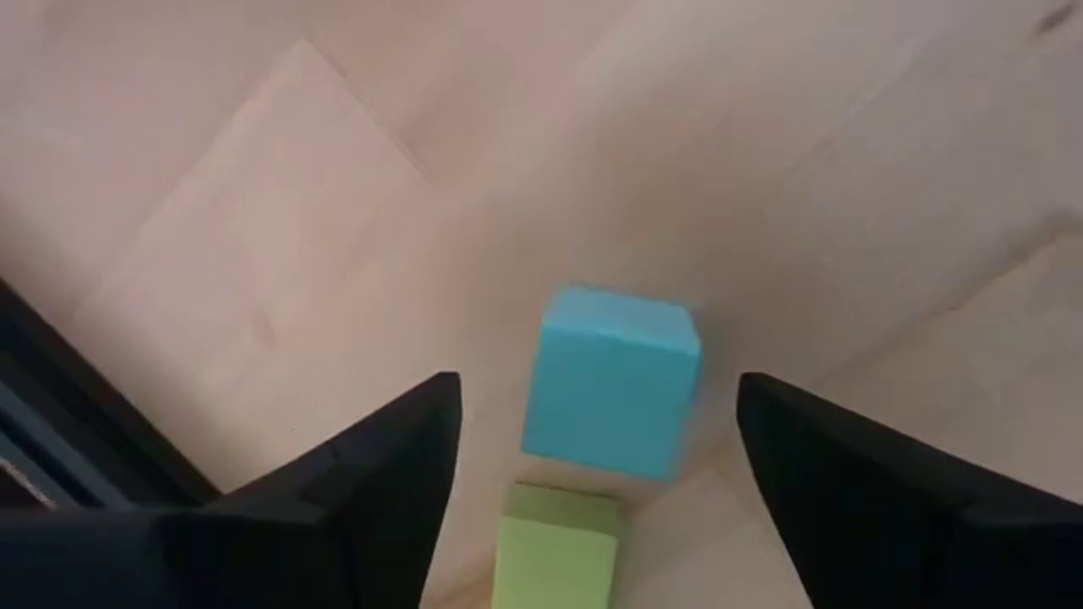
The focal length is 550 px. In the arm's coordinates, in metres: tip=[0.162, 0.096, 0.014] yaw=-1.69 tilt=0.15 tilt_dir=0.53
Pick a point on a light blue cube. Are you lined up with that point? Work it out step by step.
Light blue cube: at (613, 379)
Spot straight below the gripper: (596, 404)
Offset right in the picture: about 0.003 m
Offset up in the picture: about 0.007 m
Picture right, in the arm's axes = (cos(yaw), sin(yaw)) = (cos(-1.69), sin(-1.69)) = (-0.119, -0.993)
Picture up, in the arm's axes = (-sin(yaw), cos(yaw)) = (0.993, -0.119)
Move = offset right * picture right + offset up * picture up = 0.003 * (-0.119, -0.993) + 0.007 * (0.993, -0.119) = (0.007, -0.004) m
New position = tip + move = (0.162, 0.096) + (0.007, -0.004) = (0.169, 0.092) m
Distance to move = sqrt(0.007^2 + (-0.004)^2) = 0.008 m
Lined up (within 0.02 m)? 0.008 < 0.02, so yes
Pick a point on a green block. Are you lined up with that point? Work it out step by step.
Green block: at (559, 545)
Spot straight below the gripper: (596, 404)
Offset right in the picture: about -0.008 m
Offset up in the picture: about -0.041 m
Picture right, in the arm's axes = (cos(yaw), sin(yaw)) = (cos(-1.69), sin(-1.69)) = (-0.119, -0.993)
Picture up, in the arm's axes = (-sin(yaw), cos(yaw)) = (0.993, -0.119)
Move = offset right * picture right + offset up * picture up = -0.008 * (-0.119, -0.993) + (-0.041) * (0.993, -0.119) = (-0.040, 0.013) m
New position = tip + move = (0.162, 0.096) + (-0.040, 0.013) = (0.122, 0.109) m
Distance to move = sqrt((-0.040)^2 + 0.013^2) = 0.042 m
Lined up (within 0.02 m)? 0.042 >= 0.02, so no
